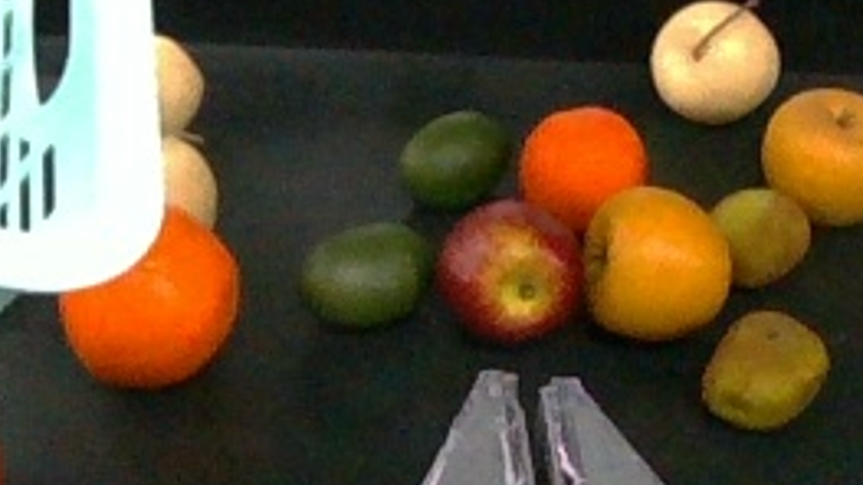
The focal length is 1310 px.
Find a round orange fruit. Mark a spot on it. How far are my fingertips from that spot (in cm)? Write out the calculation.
Where the fingertips would meet: at (513, 423), depth ≈ 10.0 cm
Round orange fruit: at (654, 244), depth ≈ 72.3 cm
Forward = object depth − fingertip depth = 72.3 − 10.0 = 62.3 cm
Right of the fingertips ≈ 12.7 cm
Down from the fingertips ≈ 4.0 cm
Distance = √(forward² + right² + down²) = √(62.3² + 12.7² + 4.0²) = 63.7 cm
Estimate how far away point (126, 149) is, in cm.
36.2
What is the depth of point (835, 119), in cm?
83.2
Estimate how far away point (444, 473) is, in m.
0.09
